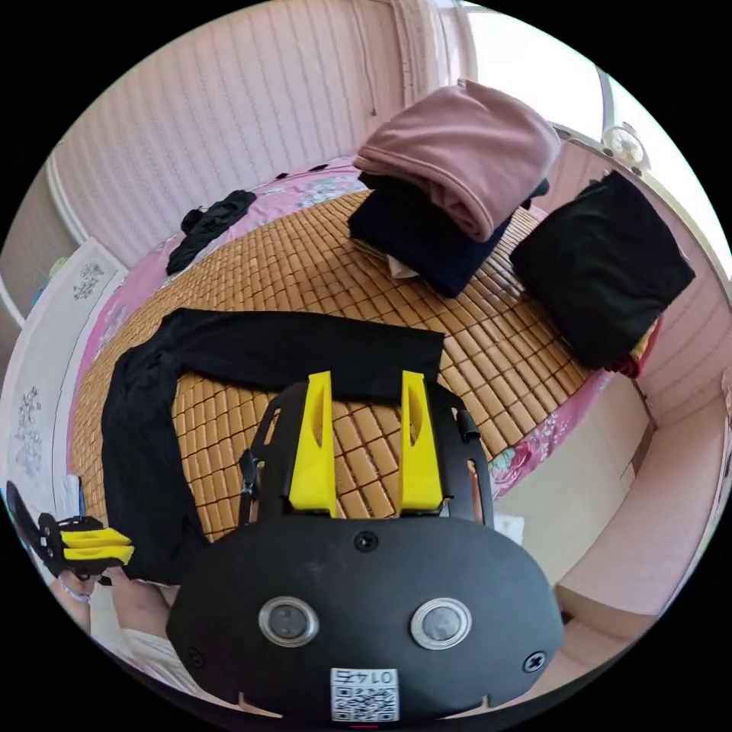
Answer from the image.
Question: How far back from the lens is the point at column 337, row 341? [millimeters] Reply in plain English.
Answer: It's about 324 mm away.

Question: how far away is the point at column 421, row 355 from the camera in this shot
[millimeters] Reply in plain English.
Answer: Estimated at 298 mm.

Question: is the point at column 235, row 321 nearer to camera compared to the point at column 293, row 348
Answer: no

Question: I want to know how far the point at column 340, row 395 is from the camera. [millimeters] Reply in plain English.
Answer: It's 288 mm away.

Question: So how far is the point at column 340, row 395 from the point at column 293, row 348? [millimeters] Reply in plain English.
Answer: Best guess: 115 mm.

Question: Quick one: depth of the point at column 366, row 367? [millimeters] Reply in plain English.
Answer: Depth: 300 mm.

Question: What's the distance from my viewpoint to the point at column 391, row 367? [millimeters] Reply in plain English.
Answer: Close to 296 mm.

